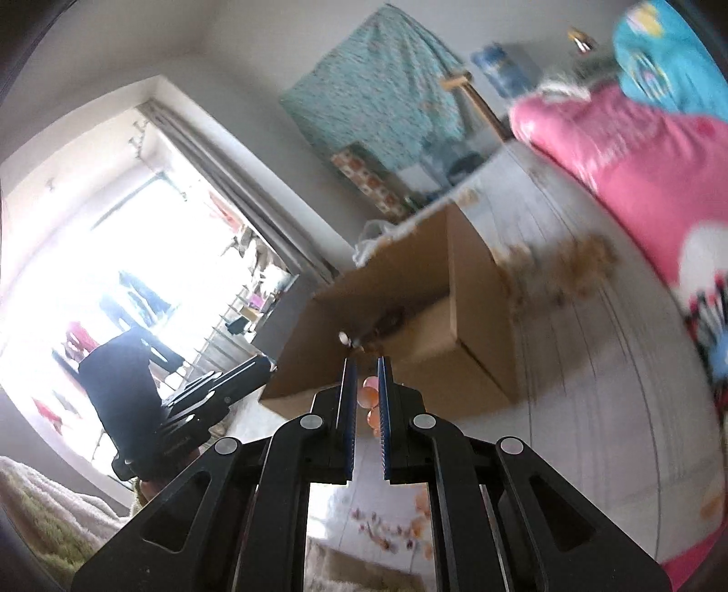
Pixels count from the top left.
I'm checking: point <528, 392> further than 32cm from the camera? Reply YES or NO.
NO
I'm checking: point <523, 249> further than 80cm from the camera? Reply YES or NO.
NO
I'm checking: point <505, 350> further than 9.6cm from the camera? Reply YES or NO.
YES
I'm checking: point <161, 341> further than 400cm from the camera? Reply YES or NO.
NO
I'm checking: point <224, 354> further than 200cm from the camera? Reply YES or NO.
YES
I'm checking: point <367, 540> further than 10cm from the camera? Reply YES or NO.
YES
